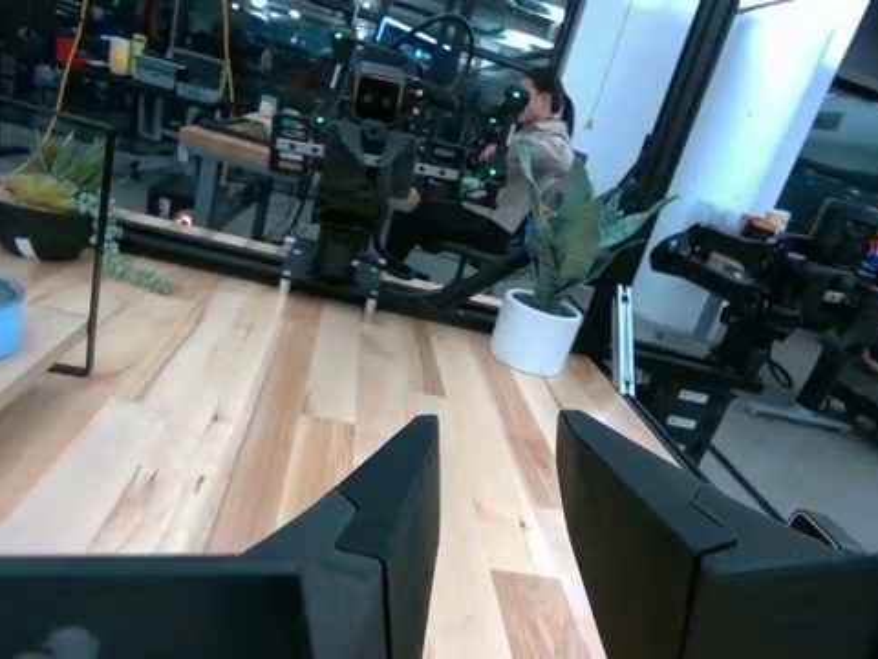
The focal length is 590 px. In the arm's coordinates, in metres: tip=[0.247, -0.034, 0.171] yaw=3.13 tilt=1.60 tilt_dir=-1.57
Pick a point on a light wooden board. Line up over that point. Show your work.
Light wooden board: at (163, 456)
Going straight down, the gripper lands: below the image
Gap right in the image ≈ -0.146 m
Gap up in the image ≈ 0.237 m
Image right, in the arm's axes = (cos(yaw), sin(yaw)) = (cos(3.13), sin(3.13)) = (-1.000, 0.012)
Image up, in the arm's axes = (-sin(yaw), cos(yaw)) = (-0.012, -1.000)
Move = gap right * image right + gap up * image up = -0.146 * (-1.000, 0.012) + 0.237 * (-0.012, -1.000) = (0.143, -0.239) m
Target = tip + move = (0.247, -0.034) + (0.143, -0.239) = (0.390, -0.273) m
Distance to move = sqrt(0.143^2 + (-0.239)^2) = 0.279 m
Lined up already (within 0.02 m)? 0.279 >= 0.02, so no
